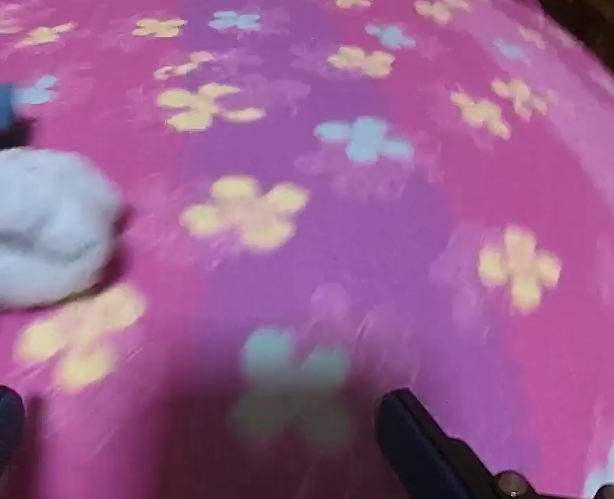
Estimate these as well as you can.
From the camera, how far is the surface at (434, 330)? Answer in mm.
156 millimeters.
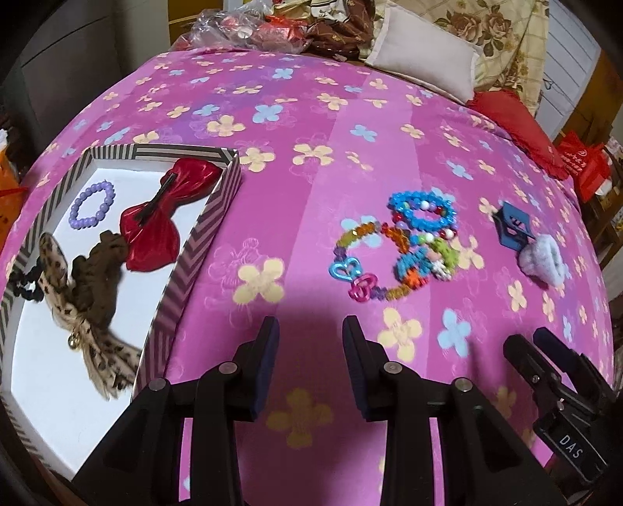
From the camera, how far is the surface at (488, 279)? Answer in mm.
193 millimeters.
